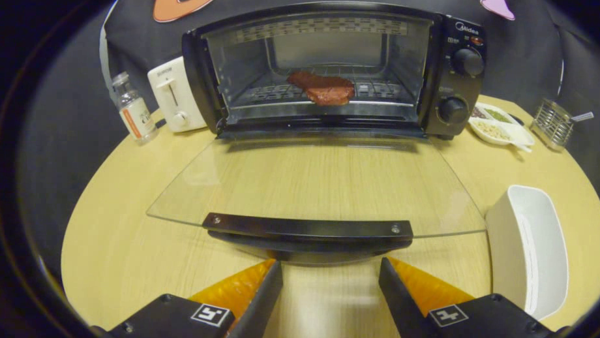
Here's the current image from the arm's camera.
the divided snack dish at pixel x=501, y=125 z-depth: 9.4 inches
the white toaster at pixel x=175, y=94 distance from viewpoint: 11.7 inches
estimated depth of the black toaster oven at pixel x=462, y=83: 6.5 inches
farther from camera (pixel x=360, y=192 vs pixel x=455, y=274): Pixel x=360, y=192
